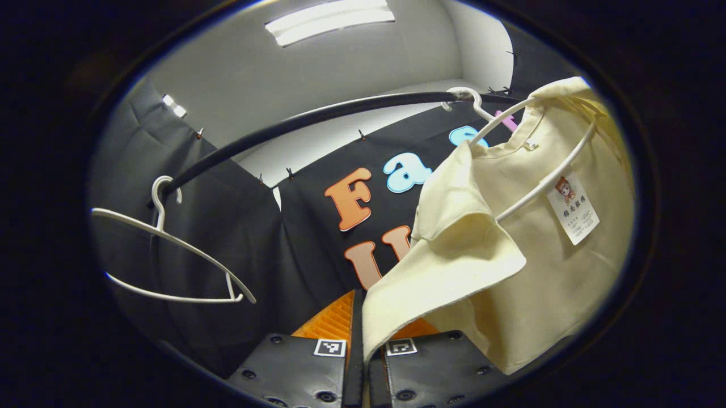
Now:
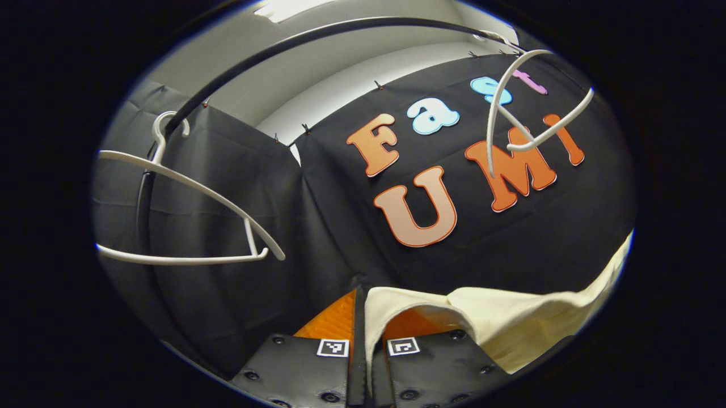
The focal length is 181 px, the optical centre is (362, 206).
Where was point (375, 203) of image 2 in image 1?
[346, 255]
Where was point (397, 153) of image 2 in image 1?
[369, 210]
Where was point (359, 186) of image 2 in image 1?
[332, 238]
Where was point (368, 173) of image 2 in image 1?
[341, 228]
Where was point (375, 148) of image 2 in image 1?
[350, 204]
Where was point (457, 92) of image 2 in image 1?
[434, 146]
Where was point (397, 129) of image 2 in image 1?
[372, 185]
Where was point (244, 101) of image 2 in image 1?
[237, 132]
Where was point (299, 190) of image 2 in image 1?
[277, 234]
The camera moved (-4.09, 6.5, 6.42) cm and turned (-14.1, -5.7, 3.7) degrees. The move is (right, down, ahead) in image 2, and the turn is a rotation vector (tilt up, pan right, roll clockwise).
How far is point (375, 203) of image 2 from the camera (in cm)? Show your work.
Same point in image 1: (346, 255)
Lens distortion: too large to triangulate
Depth by eye ≈ 76.7 cm
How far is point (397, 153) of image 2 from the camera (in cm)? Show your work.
Same point in image 1: (369, 210)
Lens distortion: too large to triangulate
Depth by eye ≈ 72.9 cm
